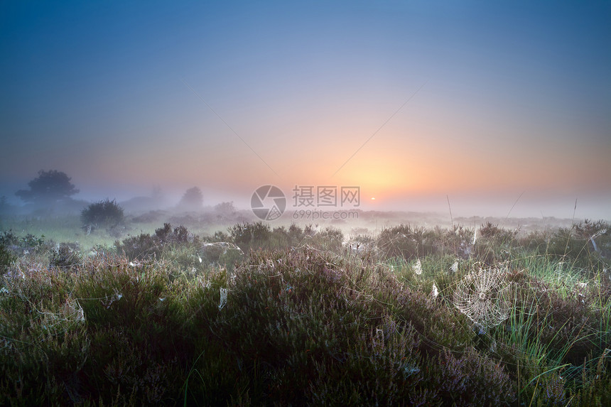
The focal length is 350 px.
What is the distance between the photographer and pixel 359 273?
4.02 meters

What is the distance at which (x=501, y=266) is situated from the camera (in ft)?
19.7

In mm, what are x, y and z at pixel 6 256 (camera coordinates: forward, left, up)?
(6426, 5526, -986)

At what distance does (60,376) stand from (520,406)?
149 inches

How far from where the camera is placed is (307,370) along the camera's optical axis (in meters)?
2.78

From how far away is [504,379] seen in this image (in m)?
2.84

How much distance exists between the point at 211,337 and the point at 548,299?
4.65m

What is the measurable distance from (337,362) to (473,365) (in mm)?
1200

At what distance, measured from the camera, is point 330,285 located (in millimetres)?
3770

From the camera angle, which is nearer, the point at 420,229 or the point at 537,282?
the point at 537,282

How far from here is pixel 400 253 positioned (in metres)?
9.84

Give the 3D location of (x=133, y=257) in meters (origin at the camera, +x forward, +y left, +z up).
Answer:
(10.39, 5.15, -1.61)

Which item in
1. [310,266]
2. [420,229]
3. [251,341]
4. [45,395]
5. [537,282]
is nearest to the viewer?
[45,395]

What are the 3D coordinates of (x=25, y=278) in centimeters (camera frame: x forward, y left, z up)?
(436, 352, -94)

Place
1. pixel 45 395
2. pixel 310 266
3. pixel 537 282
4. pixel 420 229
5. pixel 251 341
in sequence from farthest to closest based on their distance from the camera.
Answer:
pixel 420 229 → pixel 537 282 → pixel 310 266 → pixel 251 341 → pixel 45 395

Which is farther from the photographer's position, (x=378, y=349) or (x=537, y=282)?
(x=537, y=282)

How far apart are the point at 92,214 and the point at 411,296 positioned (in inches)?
720

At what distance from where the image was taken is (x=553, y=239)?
10.2 metres

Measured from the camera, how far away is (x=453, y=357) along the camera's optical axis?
278cm

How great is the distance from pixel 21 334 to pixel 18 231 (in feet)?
33.2

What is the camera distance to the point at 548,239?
10.1 metres

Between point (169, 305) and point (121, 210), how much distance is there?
16461mm

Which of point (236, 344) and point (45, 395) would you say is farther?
point (236, 344)
